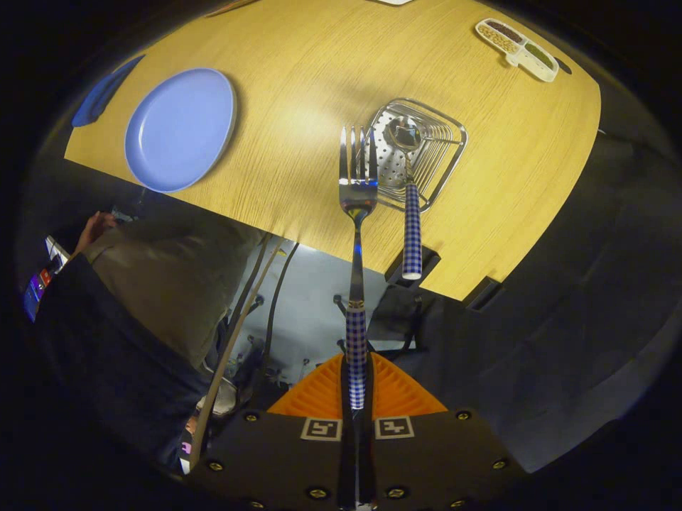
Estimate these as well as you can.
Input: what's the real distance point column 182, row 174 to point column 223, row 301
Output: 0.293 m
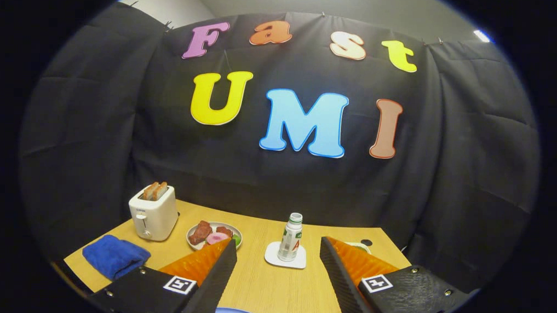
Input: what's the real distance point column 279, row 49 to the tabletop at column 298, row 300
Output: 1.091 m
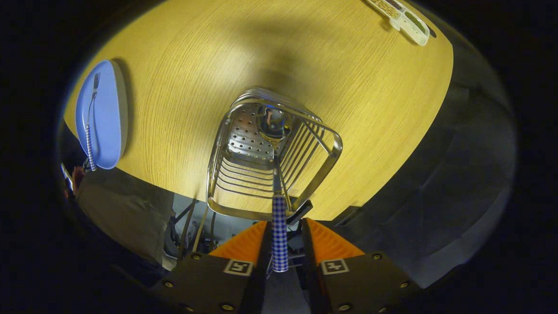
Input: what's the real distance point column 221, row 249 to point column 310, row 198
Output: 0.238 m
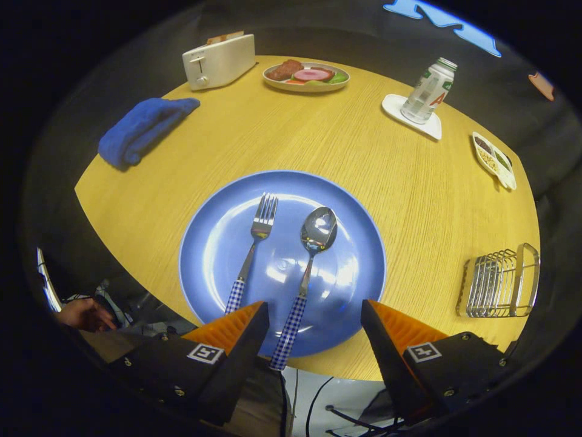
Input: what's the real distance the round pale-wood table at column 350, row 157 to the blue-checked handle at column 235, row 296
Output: 0.244 m
